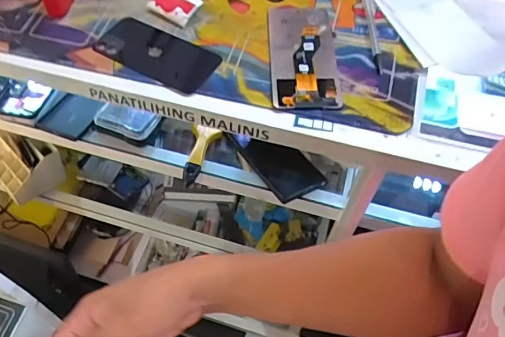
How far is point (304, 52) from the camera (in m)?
0.476
